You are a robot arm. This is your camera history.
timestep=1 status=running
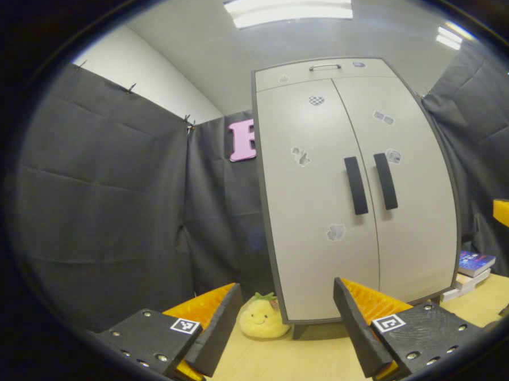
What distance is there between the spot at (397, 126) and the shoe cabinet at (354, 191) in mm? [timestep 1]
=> 256 mm
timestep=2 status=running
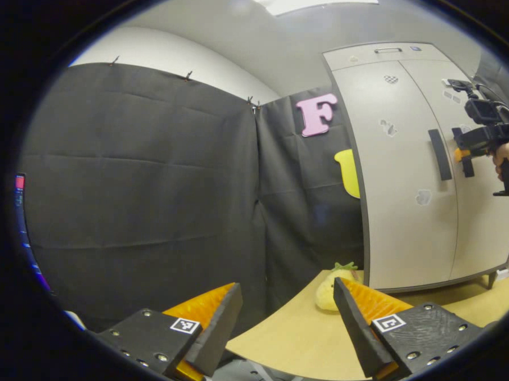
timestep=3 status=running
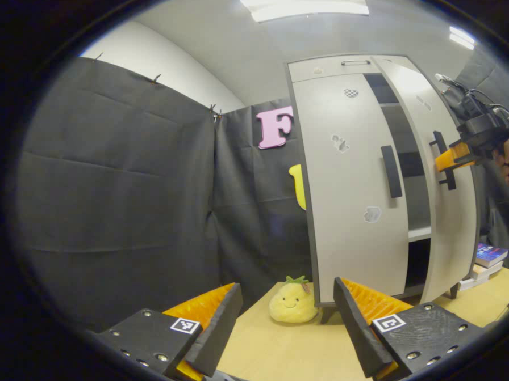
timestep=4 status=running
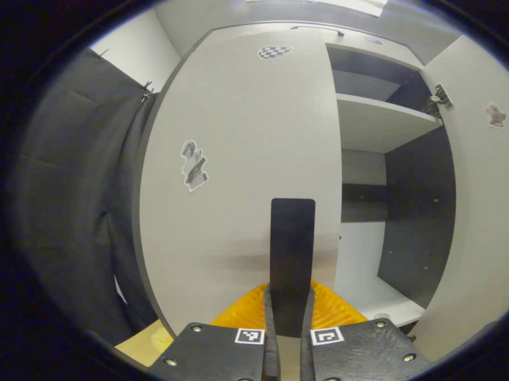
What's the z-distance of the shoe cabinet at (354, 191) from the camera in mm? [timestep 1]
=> 354 mm
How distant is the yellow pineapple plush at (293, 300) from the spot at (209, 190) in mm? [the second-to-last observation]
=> 866 mm
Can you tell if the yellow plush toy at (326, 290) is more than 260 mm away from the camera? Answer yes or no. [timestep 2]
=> yes
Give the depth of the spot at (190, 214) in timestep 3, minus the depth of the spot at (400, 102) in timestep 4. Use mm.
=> 693 mm
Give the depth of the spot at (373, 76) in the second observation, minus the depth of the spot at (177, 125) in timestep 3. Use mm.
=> -571 mm
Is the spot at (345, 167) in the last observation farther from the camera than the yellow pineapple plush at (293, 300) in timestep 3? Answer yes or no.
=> no
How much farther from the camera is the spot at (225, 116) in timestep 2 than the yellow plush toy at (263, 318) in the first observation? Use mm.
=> 565 mm
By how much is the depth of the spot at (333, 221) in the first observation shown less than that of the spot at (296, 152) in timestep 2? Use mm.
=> 721 mm
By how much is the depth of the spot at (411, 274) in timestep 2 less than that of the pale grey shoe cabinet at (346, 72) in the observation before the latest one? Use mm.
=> 135 mm
